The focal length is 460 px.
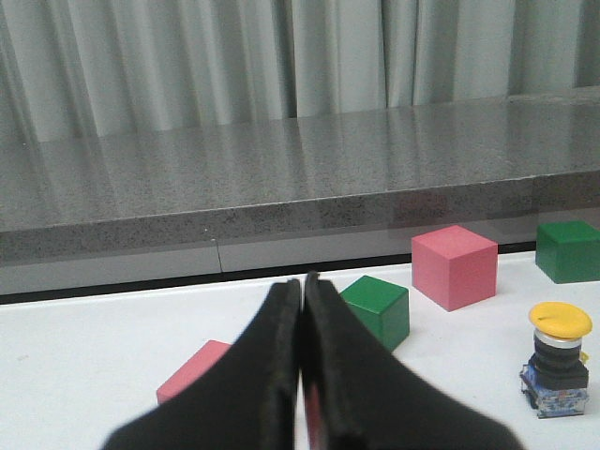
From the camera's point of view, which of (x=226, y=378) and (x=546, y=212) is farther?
(x=546, y=212)

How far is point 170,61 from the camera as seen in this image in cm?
108.3

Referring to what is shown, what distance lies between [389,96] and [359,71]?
0.10m

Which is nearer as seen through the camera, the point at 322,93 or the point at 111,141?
the point at 111,141

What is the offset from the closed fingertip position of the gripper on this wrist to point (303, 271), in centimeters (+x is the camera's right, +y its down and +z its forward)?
(0.4, 4.8, 46.0)

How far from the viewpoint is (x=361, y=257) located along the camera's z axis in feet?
1.87

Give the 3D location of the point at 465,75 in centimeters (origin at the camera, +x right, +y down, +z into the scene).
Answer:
(38.6, -30.6, 108.8)

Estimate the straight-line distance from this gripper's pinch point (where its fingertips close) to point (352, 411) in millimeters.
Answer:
57

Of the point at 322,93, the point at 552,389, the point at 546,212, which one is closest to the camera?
the point at 552,389

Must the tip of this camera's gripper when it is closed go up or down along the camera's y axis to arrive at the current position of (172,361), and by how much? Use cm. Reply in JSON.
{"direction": "down", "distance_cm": 11.3}

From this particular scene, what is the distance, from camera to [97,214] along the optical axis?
1.827ft

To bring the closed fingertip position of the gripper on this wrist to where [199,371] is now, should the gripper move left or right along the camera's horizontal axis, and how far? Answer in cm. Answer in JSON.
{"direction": "left", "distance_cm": 7.1}

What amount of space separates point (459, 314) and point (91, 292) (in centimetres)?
43.9

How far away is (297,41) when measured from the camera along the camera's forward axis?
107.1 centimetres

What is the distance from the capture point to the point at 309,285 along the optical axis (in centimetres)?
11.5

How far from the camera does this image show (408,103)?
1111mm

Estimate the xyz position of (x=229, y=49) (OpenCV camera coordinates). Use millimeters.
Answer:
(-168, -370, 1095)

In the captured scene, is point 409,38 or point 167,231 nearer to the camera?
point 167,231

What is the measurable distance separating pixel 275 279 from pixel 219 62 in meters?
0.69

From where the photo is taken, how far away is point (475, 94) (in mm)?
1095

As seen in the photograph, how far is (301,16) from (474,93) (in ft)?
1.45

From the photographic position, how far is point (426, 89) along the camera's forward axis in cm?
108.6

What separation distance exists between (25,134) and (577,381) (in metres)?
1.20

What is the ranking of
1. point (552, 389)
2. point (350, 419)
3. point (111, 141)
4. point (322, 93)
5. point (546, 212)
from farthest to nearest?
point (322, 93), point (111, 141), point (546, 212), point (552, 389), point (350, 419)

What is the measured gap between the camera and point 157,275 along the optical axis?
57.3 centimetres

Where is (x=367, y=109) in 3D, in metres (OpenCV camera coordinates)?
(0.160, -0.233, 1.109)

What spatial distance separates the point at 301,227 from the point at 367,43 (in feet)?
2.19
